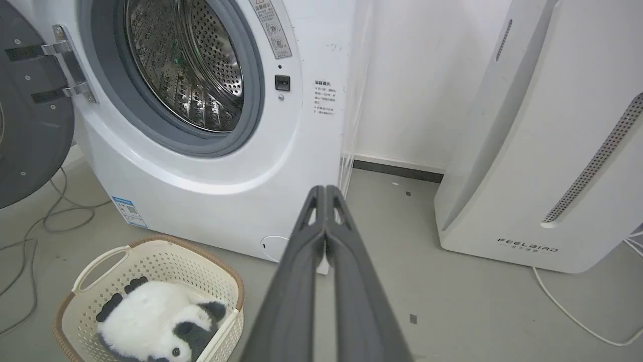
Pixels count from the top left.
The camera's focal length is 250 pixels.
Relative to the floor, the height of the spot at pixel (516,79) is 19.0 inches.
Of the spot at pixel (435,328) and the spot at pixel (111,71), the spot at pixel (111,71) is higher.
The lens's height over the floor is 23.4 inches.
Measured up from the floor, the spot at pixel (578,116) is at 17.5 inches.
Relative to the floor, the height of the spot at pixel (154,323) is 4.5 inches.
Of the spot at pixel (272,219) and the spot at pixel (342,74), the spot at pixel (342,74) is higher.
